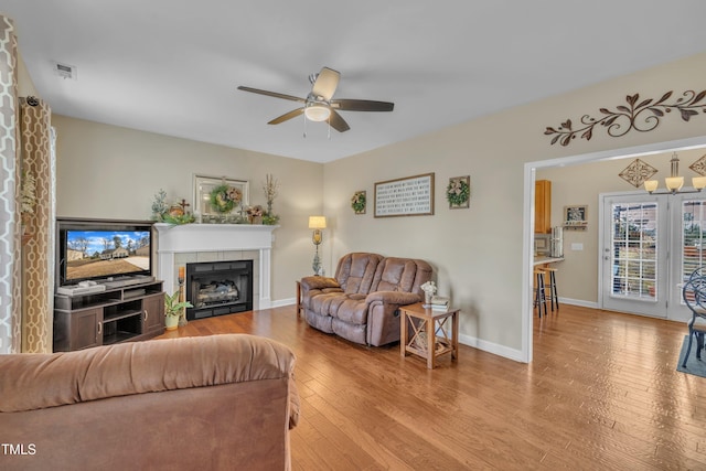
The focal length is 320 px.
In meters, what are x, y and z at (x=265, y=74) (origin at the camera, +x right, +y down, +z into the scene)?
(-0.73, -1.35, 2.66)

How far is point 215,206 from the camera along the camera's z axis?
15.5ft

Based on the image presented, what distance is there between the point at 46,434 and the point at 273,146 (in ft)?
14.7

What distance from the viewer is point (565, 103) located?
9.74ft

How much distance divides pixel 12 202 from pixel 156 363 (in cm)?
171

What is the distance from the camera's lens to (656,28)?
6.68ft

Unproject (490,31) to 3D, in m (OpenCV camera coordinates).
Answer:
(0.90, -1.34, 2.09)

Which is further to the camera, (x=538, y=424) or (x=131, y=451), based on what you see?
(x=538, y=424)

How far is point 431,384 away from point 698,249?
4.89m

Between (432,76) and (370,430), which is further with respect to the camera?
(432,76)

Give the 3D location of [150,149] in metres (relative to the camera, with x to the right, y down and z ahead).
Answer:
(-2.70, -1.15, 4.24)

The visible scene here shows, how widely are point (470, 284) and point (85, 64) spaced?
4.20m

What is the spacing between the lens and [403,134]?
4.23m

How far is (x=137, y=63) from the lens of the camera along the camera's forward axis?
2521 mm

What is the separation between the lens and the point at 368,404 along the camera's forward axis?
2.43 m

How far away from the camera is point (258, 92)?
7.26ft

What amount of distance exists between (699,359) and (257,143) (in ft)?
19.1

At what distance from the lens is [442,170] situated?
4039mm

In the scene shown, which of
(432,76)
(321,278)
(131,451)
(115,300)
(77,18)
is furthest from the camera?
(321,278)

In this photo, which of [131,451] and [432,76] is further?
[432,76]

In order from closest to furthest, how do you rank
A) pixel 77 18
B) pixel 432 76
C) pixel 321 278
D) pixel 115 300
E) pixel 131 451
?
pixel 131 451 < pixel 77 18 < pixel 432 76 < pixel 115 300 < pixel 321 278

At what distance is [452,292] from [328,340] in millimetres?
1635

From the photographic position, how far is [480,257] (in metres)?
3.64
